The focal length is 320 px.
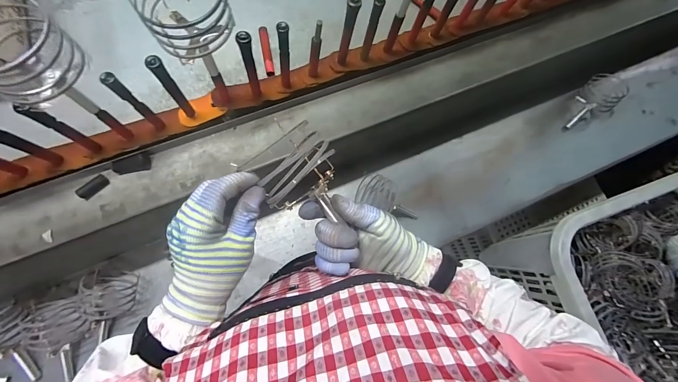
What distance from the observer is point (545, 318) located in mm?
350

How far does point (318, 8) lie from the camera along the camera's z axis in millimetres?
643

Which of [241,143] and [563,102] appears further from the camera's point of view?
[563,102]

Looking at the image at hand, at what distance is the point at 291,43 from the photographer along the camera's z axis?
0.61 metres

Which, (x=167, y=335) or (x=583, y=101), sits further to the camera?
(x=583, y=101)

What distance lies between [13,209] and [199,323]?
1.339ft

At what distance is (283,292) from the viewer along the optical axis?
12.69 inches

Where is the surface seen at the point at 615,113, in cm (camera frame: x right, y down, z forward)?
(72.0, -20.1, 82.7)

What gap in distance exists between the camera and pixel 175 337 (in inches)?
11.55

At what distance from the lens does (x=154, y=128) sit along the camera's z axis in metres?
0.53

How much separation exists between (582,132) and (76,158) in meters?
1.10

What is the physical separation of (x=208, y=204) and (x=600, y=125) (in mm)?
989

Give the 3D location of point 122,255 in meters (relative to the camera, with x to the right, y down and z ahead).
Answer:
(-0.439, 0.131, 0.647)

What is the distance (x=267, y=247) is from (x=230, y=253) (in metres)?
0.39

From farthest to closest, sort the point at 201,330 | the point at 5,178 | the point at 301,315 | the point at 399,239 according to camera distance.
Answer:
the point at 5,178
the point at 399,239
the point at 201,330
the point at 301,315

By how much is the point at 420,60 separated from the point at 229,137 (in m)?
0.39

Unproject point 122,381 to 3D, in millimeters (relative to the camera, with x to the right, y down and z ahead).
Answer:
(-181, 160, 267)

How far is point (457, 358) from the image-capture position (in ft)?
0.71

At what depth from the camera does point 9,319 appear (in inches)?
21.75

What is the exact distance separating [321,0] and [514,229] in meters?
0.89

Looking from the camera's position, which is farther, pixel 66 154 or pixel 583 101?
pixel 583 101

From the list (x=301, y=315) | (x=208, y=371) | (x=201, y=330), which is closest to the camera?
(x=208, y=371)

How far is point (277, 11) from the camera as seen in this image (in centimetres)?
62.6
